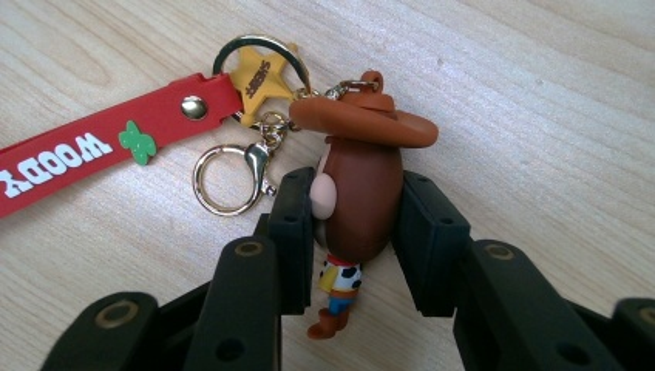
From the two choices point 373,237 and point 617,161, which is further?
point 617,161

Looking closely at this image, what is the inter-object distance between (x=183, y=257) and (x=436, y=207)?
0.084m

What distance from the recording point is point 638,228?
0.361 feet

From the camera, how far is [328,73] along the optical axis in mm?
110

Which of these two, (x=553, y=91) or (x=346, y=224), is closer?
(x=346, y=224)

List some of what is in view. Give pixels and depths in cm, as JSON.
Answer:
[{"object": "cowboy figure keychain", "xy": [363, 119], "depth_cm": 7.4}, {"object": "red strap", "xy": [91, 152], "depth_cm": 10.3}]

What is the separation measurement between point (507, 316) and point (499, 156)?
0.229ft

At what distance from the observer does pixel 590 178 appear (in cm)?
11.0

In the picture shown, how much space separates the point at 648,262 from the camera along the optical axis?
0.362 ft

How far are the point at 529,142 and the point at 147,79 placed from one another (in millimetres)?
128

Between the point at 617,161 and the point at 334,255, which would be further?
the point at 617,161

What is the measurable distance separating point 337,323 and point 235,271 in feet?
0.160

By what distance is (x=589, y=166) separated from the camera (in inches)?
4.32

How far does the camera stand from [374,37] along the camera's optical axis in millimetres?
109

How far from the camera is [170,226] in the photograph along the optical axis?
0.368 feet

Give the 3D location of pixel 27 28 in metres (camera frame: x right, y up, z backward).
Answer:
(-0.100, 0.052, -0.111)

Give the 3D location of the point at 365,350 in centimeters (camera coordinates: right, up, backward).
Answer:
(1.3, -5.5, -11.2)

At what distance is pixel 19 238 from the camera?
113 mm
